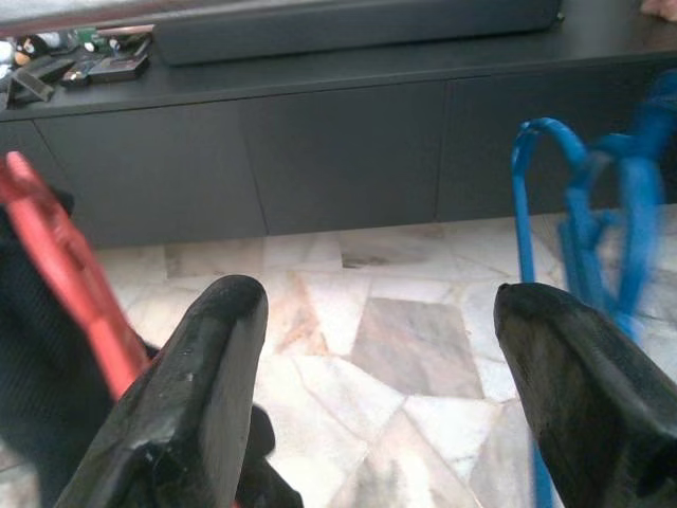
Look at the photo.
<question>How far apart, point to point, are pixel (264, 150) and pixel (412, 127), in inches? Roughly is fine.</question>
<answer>12 inches</answer>
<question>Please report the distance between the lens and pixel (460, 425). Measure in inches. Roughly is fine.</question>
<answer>33 inches</answer>
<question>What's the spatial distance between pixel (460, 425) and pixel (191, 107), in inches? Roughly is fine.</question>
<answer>32 inches</answer>
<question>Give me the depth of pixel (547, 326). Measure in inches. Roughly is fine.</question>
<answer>3 inches</answer>
